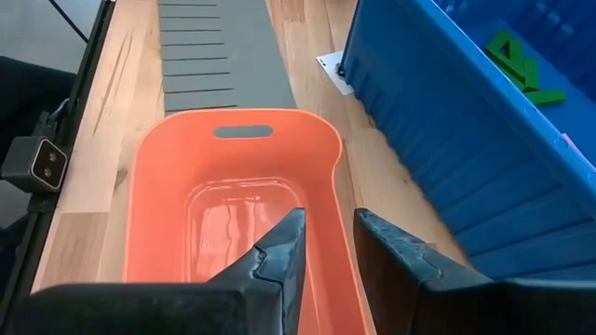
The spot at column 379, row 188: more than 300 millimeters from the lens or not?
Yes

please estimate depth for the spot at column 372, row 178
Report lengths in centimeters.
42.0 centimeters

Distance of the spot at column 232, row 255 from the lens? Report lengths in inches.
13.2 inches

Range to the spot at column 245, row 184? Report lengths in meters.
0.377 meters

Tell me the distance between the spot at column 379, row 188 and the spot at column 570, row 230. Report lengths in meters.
0.205 meters

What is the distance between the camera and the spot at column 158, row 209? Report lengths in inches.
11.2 inches

